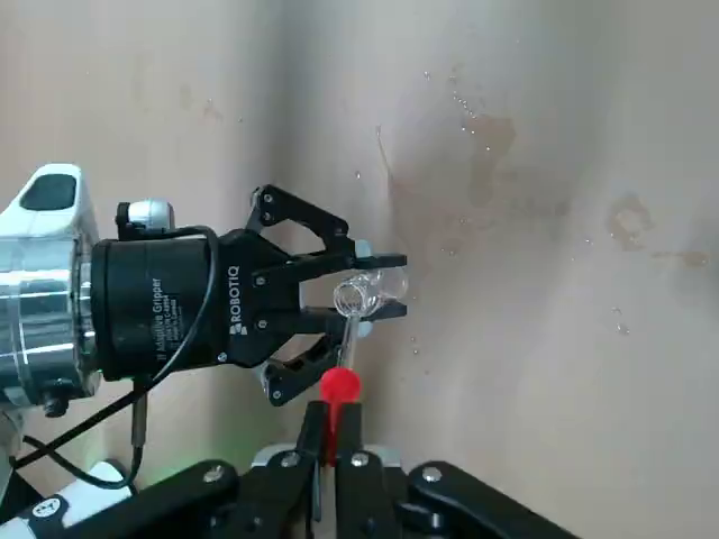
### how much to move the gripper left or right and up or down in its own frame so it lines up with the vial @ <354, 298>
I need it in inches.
Right: 0.2 inches, then up: 1.0 inches.

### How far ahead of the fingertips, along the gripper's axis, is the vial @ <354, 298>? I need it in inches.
About 4.4 inches.

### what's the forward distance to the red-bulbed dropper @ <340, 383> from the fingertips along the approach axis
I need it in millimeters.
About 14 millimeters.

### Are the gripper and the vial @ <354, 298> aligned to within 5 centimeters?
Yes.

